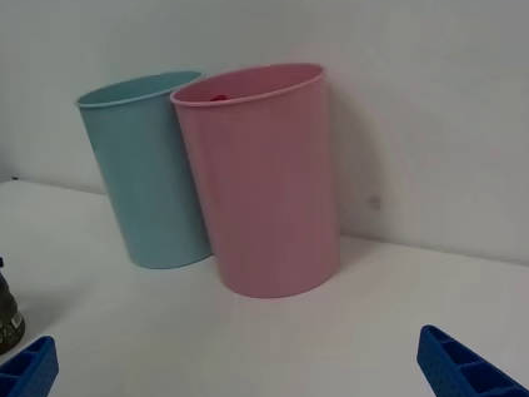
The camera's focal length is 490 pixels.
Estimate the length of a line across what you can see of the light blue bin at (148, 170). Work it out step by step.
Real span ≈ 26.6 cm
Edge pixels: (138, 78), (149, 268)
Span in the image = √((149 - 138)² + (268 - 78)²) = 190 px
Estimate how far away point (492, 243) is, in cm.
51.9
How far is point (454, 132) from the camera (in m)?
0.496
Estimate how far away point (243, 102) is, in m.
0.438
